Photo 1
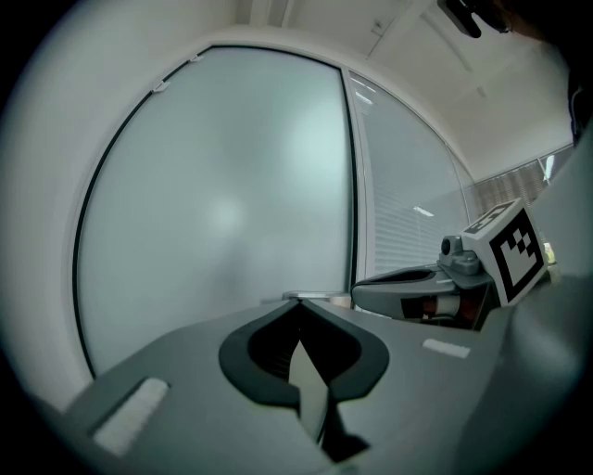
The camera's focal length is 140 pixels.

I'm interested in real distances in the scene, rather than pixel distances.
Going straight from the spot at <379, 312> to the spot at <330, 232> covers 24.9 cm.
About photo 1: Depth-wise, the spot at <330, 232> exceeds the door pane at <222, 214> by 6.1 cm.
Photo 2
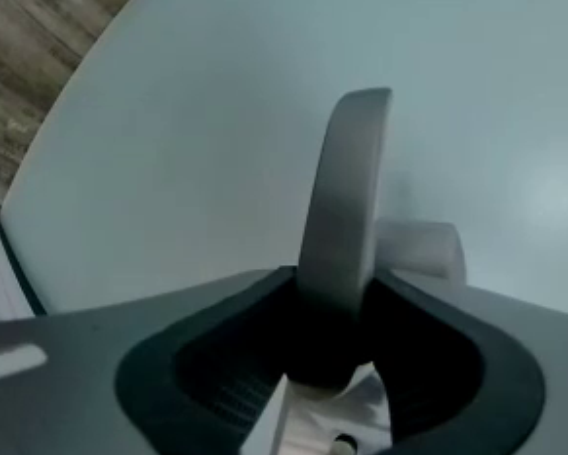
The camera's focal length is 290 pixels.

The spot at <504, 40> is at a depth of 13.5 cm.
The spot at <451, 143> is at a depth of 14.9 cm.
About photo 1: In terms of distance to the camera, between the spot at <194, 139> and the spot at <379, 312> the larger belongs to the spot at <194, 139>.
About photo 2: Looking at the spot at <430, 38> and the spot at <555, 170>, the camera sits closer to the spot at <555, 170>.
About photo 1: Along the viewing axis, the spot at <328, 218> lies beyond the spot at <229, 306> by 8.2 cm.
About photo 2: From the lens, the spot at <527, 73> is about 12.6 cm away.
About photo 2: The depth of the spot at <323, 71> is 21.1 cm.
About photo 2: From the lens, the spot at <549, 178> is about 11.7 cm away.
